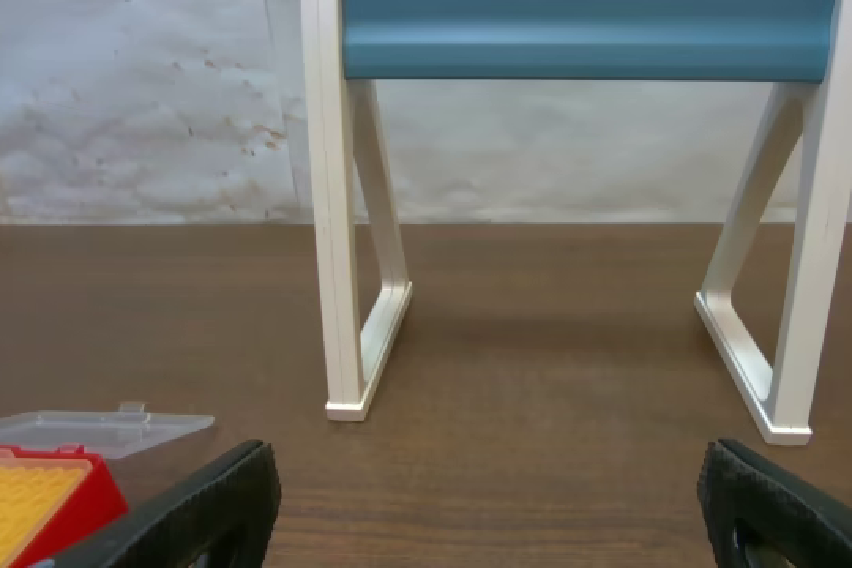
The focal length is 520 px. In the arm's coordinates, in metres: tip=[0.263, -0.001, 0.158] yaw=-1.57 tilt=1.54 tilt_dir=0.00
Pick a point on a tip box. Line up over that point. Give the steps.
Tip box: pixel (40, 496)
Where the gripper would land: below the image
Gap right in the image ≈ -0.200 m
Gap up in the image ≈ 0.075 m
Image right, in the arm's axes = (cos(yaw), sin(yaw)) = (cos(-1.57), sin(-1.57)) = (0.001, -1.000)
Image up, in the arm's axes = (-sin(yaw), cos(yaw)) = (1.000, 0.001)
Move = gap right * image right + gap up * image up = -0.200 * (0.001, -1.000) + 0.075 * (1.000, 0.001) = (0.075, 0.200) m
Goal = tip + move = (0.263, -0.001) + (0.075, 0.200) = (0.338, 0.199) m
Length of the move = sqrt(0.075^2 + 0.200^2) = 0.214 m
Lined up before moving (within 0.02 m)? 0.214 >= 0.02, so no
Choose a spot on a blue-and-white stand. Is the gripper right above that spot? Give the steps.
Blue-and-white stand: pixel (587, 41)
Where the gripper would land: below the image
Gap right in the image ≈ 0.048 m
Gap up in the image ≈ 0.226 m
Image right, in the arm's axes = (cos(yaw), sin(yaw)) = (cos(-1.57), sin(-1.57)) = (0.001, -1.000)
Image up, in the arm's axes = (-sin(yaw), cos(yaw)) = (1.000, 0.001)
Move = gap right * image right + gap up * image up = 0.048 * (0.001, -1.000) + 0.226 * (1.000, 0.001) = (0.226, -0.048) m
Goal = tip + move = (0.263, -0.001) + (0.226, -0.048) = (0.489, -0.049) m
Length of the move = sqrt(0.226^2 + (-0.048)^2) = 0.231 m
Lined up (within 0.02 m)? 0.231 >= 0.02, so no
